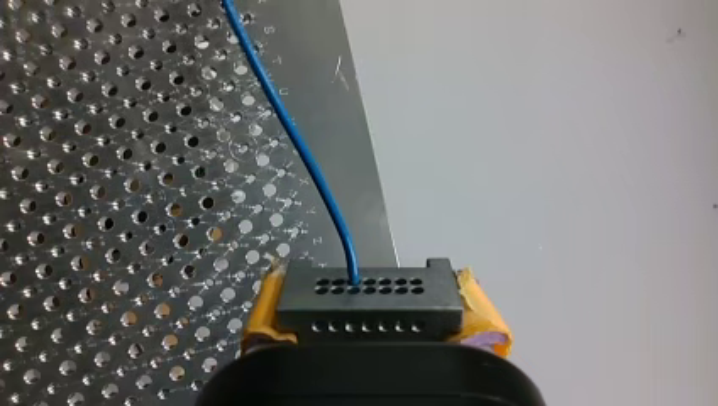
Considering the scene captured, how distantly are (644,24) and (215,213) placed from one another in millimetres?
342

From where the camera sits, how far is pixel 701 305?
398 millimetres

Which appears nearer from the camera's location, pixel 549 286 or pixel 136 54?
pixel 136 54

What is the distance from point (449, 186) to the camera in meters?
0.360

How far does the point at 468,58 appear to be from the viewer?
0.359 m

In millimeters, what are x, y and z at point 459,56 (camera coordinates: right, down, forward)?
(69, -112, 357)

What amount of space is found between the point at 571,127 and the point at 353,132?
164mm

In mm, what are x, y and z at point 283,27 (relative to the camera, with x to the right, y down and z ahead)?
(-50, -122, 330)

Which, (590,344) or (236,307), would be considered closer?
(236,307)

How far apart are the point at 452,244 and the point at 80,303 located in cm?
24.3

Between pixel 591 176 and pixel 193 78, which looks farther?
pixel 591 176

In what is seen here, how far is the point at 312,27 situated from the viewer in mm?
334

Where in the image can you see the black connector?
(368,300)

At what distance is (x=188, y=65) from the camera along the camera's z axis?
1.049ft

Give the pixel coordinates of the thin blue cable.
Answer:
(297,141)

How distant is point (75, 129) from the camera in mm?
308

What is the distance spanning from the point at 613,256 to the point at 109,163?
354mm

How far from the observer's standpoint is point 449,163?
0.358m

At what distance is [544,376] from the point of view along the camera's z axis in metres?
0.382
